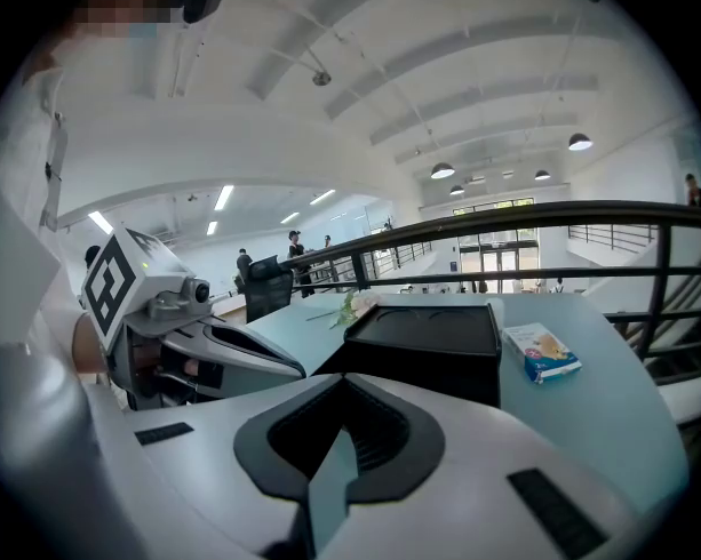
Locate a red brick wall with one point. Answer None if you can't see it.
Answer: None
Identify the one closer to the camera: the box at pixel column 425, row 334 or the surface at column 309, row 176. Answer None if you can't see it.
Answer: When the box at pixel column 425, row 334 and the surface at column 309, row 176 are compared by distance to the camera, the closer is the box at pixel column 425, row 334.
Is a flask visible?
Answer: nope
